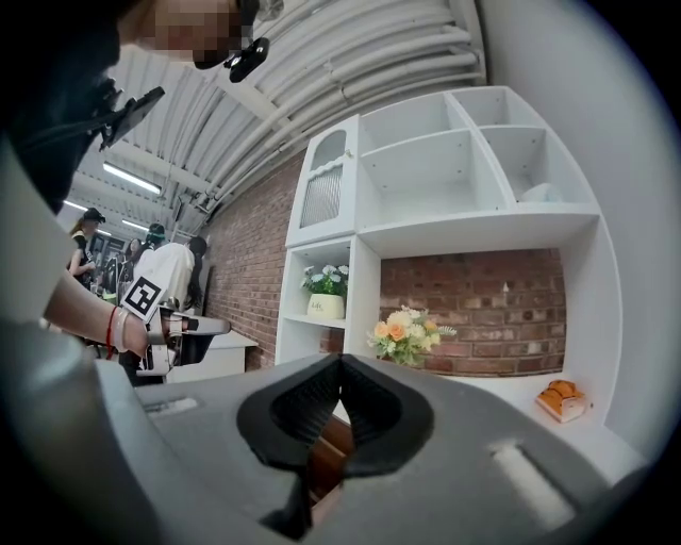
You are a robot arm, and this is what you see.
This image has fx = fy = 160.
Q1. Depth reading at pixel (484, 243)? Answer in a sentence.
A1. The distance from the camera to pixel (484, 243) is 39.8 cm.

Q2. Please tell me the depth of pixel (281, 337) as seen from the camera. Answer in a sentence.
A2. The distance between the lens and pixel (281, 337) is 52.0 cm.

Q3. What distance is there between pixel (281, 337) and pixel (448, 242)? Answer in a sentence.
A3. The distance separating pixel (281, 337) and pixel (448, 242) is roughly 63.3 cm.

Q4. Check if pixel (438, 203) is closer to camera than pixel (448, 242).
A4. nope

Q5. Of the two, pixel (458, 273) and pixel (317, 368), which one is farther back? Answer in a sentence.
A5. Between pixel (317, 368) and pixel (458, 273), the one that lies farther from the camera is pixel (458, 273).

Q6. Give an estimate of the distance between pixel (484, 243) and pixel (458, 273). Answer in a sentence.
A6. The direct distance between pixel (484, 243) and pixel (458, 273) works out to 17.4 cm.

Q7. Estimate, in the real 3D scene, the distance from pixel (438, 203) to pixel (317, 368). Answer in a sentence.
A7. The real-world distance between pixel (438, 203) and pixel (317, 368) is approximately 70.4 cm.

